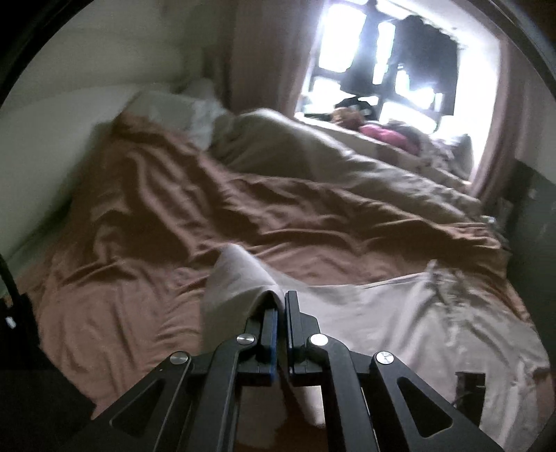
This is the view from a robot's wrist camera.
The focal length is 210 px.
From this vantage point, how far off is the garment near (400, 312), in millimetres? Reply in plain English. In camera coordinates, the garment near (400, 312) has a depth of 373 millimetres.
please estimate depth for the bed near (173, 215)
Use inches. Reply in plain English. In camera coordinates, the bed near (173, 215) has a depth of 16.8 inches.
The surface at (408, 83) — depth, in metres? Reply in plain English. The camera sees the surface at (408, 83) at a depth of 1.113 metres.
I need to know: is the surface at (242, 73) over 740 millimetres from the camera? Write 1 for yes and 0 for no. 1
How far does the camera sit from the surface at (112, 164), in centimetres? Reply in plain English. From where the picture was taken, the surface at (112, 164) is about 41.0 centimetres away.
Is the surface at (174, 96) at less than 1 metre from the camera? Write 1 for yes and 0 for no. 1
